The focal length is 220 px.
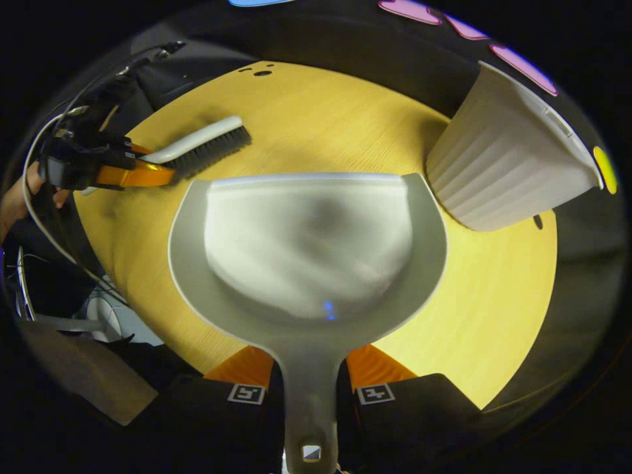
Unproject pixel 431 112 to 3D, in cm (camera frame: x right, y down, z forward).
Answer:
(29.0, -35.5, 37.8)

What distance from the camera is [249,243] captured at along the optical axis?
0.555 ft

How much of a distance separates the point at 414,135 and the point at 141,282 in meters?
0.566

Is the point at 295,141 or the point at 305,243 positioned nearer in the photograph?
the point at 305,243

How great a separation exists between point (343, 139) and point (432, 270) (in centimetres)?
29.3

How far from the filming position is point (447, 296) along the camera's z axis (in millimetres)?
248

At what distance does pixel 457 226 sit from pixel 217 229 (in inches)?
13.06

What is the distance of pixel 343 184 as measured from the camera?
172 millimetres

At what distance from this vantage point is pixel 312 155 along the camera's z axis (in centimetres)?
31.5

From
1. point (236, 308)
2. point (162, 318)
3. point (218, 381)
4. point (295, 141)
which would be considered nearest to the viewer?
point (218, 381)

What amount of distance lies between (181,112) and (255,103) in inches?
8.12

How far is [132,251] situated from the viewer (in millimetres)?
248

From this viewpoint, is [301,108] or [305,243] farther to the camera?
[301,108]

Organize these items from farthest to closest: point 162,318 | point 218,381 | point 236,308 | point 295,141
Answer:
point 295,141 → point 162,318 → point 236,308 → point 218,381

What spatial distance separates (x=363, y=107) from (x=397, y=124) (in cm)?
8.1

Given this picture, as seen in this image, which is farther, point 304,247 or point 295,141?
point 295,141

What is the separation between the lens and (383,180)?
0.172m

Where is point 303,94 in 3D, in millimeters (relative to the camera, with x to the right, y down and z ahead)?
(-24, -366, 373)

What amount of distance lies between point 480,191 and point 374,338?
0.240m

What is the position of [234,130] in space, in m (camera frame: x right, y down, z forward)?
(-0.120, -0.184, 0.262)

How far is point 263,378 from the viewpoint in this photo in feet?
0.263

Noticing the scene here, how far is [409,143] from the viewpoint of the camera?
33.1cm

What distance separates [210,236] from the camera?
6.62 inches
